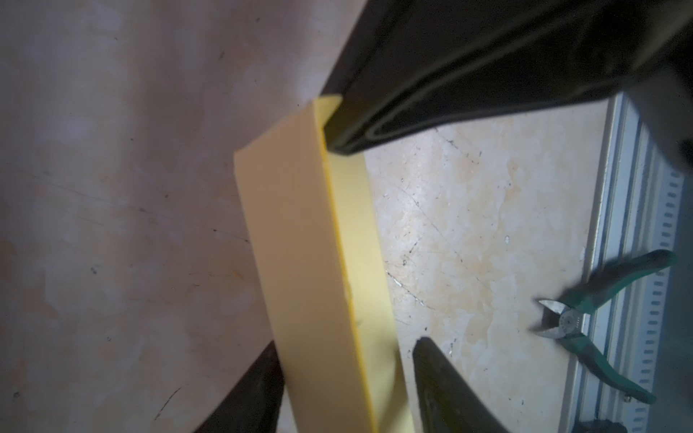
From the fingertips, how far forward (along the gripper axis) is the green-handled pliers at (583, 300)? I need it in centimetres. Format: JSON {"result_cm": 11.4}
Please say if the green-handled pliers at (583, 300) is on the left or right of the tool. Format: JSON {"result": "right"}
